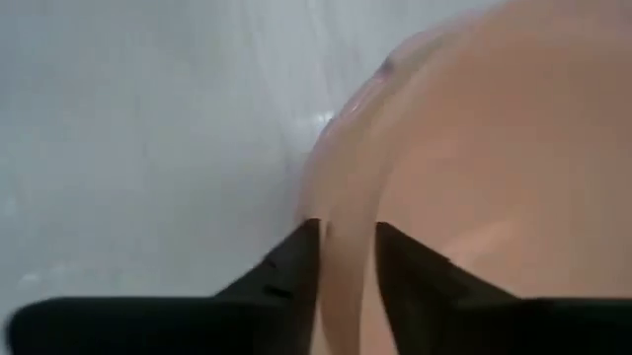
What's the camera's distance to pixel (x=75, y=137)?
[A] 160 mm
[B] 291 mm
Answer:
A
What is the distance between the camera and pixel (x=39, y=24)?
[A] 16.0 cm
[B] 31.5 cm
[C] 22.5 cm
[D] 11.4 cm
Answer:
A
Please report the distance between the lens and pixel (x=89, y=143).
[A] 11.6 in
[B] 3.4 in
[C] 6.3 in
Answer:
C
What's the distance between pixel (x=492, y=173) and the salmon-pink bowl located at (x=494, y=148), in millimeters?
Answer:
11 mm
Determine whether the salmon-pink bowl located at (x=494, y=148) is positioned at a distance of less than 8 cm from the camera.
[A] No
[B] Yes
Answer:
A
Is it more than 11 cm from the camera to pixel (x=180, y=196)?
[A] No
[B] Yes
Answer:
B
